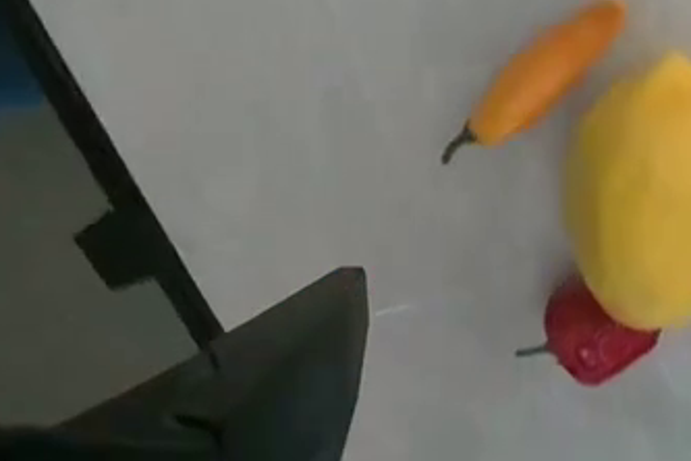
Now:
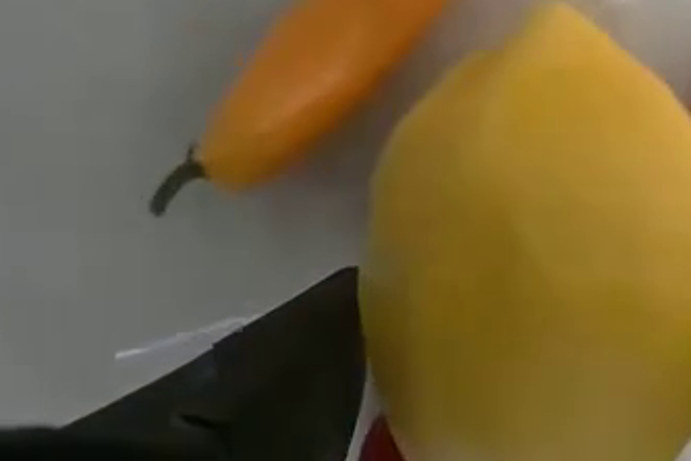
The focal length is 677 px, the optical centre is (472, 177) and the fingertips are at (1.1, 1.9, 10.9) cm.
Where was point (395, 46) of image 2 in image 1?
[579, 73]
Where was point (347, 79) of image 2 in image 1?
[554, 90]
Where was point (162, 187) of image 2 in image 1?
[448, 148]
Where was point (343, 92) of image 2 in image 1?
[551, 97]
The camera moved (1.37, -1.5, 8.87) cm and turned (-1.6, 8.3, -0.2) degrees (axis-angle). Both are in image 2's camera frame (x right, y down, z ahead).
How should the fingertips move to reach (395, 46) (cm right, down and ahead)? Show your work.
Match in image 1: (579, 73)
Lens distortion: small
Without the rotation = (579, 73) rotated by (1.6, -8.3, 0.2) degrees = (481, 55)
Disparity in x = 481 - 395 = 86 px
Pixels from centre = 481 - 472 = 9 px
Depth = (focal length · move right - pixels from centre · move ahead) / disparity = (677 · 1.37 - 9 · 8.87) / 86 = (927.49 - 79.83) / 86 = 847.66 / 86 = 9.9 cm
Right of the camera = (x - centre x) · depth / focal length = (395 - 472) · 9.9 / 677 = -1.1 cm
Down from the camera = (y - centre y) · depth / focal length = (46 - 177) · 9.9 / 677 = -1.9 cm
Offset = (right, down, depth) - fingertips = (-1.1, -1.9, 9.9) - (1.1, 1.9, 10.9) = (-2.2, -3.8, -1.0) cm
Between the fingers? no
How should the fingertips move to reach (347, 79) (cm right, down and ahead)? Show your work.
Match in image 1: (554, 90)
Lens distortion: small
Without the rotation = (554, 90) rotated by (1.6, -8.3, 0.2) degrees = (456, 71)
Disparity in x = 456 - 347 = 109 px
Pixels from centre = 456 - 472 = -16 px
Depth = (focal length · move right - pixels from centre · move ahead) / disparity = (677 · 1.37 - (-16) · 8.87) / 109 = (927.49 - (-141.92)) / 109 = 1069.41 / 109 = 9.8 cm
Right of the camera = (x - centre x) · depth / focal length = (347 - 472) · 9.8 / 677 = -1.8 cm
Down from the camera = (y - centre y) · depth / focal length = (79 - 177) · 9.8 / 677 = -1.4 cm
Offset = (right, down, depth) - fingertips = (-1.8, -1.4, 9.8) - (1.1, 1.9, 10.9) = (-2.9, -3.3, -1.1) cm
Between the fingers? no
